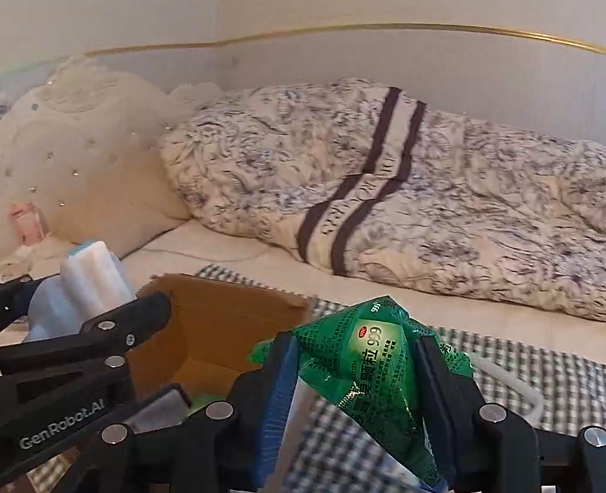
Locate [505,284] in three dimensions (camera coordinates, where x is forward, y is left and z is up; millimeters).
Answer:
(559, -352, -68)

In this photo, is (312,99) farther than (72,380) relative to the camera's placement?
Yes

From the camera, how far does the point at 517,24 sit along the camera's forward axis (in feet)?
3.106

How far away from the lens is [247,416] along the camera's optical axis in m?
0.075

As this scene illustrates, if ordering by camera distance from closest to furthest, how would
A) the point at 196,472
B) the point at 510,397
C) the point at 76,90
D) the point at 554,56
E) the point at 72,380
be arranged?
the point at 196,472, the point at 72,380, the point at 510,397, the point at 554,56, the point at 76,90

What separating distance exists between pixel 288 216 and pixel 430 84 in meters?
0.851

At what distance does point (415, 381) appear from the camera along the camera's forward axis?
99 millimetres

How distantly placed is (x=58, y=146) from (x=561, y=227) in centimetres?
152.0

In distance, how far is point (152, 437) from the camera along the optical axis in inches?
2.79

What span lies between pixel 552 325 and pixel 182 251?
822 millimetres

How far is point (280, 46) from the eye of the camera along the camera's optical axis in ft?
4.871

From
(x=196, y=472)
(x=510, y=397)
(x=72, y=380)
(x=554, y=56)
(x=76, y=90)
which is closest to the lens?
(x=196, y=472)

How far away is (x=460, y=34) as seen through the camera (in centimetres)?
107.7

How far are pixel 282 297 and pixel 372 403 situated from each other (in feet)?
1.000

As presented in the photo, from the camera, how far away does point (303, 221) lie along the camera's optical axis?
2.586 feet

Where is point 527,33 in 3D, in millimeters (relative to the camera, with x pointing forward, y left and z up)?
(939, -769, 776)

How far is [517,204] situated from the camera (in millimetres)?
754

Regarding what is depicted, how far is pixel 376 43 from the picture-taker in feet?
4.138

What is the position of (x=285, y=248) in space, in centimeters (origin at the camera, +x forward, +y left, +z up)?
(83.0, 4.1, -0.5)

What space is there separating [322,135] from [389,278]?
19.60 inches

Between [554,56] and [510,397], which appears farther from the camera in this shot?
[554,56]

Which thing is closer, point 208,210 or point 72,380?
point 72,380

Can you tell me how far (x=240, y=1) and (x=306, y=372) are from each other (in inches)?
75.37
